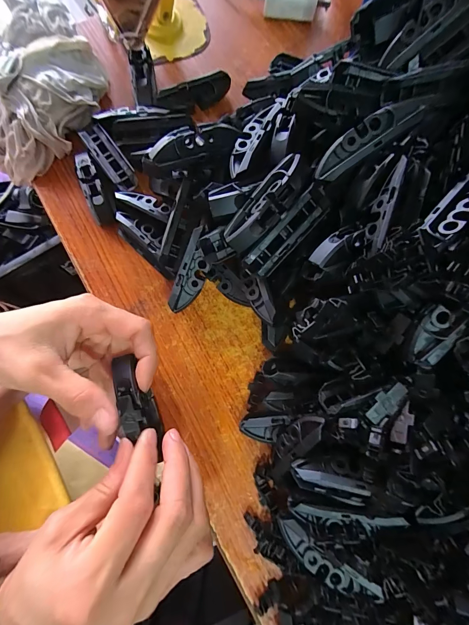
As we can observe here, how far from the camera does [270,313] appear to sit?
209 mm

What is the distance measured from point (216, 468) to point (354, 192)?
220 millimetres

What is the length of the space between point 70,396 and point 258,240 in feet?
0.472

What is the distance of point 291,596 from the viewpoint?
0.211 meters

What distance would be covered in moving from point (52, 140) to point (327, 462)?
1.105 ft

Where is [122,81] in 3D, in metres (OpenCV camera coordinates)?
(-0.118, -0.242, 0.320)

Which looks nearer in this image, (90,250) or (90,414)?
(90,414)

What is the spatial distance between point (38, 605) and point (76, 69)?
14.98 inches

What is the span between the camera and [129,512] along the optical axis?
0.148 metres

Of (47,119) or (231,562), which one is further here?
(47,119)

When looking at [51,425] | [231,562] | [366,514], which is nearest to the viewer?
[366,514]

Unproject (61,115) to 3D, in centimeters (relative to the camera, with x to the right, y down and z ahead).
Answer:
(-15.2, -17.4, 27.0)

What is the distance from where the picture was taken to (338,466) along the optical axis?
18.6 centimetres

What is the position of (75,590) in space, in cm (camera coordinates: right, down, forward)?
(-6.7, 11.8, 13.0)

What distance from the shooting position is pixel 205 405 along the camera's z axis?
0.791 feet

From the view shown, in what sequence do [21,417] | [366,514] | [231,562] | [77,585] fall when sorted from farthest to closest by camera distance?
1. [21,417]
2. [231,562]
3. [366,514]
4. [77,585]

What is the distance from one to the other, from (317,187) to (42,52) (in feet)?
0.889

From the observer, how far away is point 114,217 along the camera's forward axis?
0.862 feet

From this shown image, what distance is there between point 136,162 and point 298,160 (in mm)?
149

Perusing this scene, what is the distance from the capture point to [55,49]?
0.271 meters

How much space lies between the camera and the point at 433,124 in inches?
7.37

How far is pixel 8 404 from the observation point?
41.9 cm

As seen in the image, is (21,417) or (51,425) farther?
(51,425)
